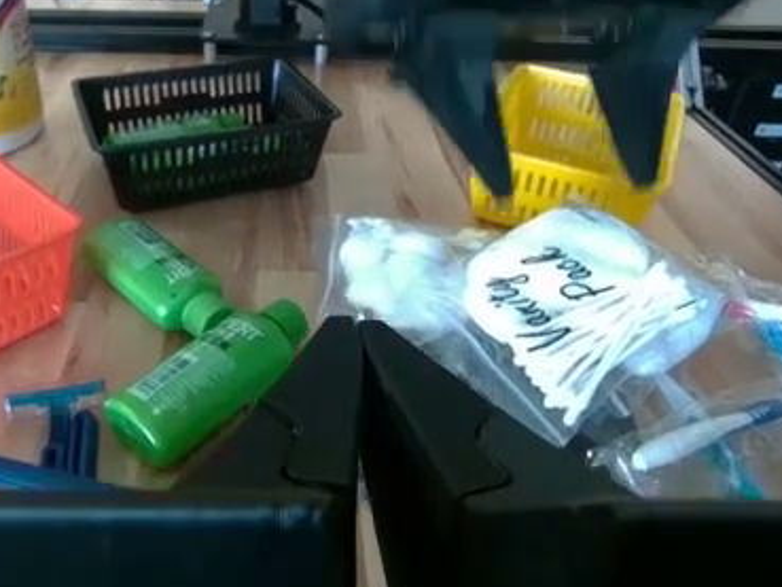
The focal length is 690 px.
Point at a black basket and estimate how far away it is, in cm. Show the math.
Position in the image: (187, 170)
Edge pixels: (93, 146), (336, 119)
Apparent span = √((336 - 93)² + (146 - 119)²) = 244 px
Actual span ≈ 15.1 cm
Distance = focal length × actual span / apparent span = 690 × 15.1 / 244 = 42.7 cm
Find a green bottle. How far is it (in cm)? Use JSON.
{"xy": [219, 374], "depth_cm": 29.1}
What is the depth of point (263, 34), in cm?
66.2
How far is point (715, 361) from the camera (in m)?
0.319
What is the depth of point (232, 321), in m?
0.317
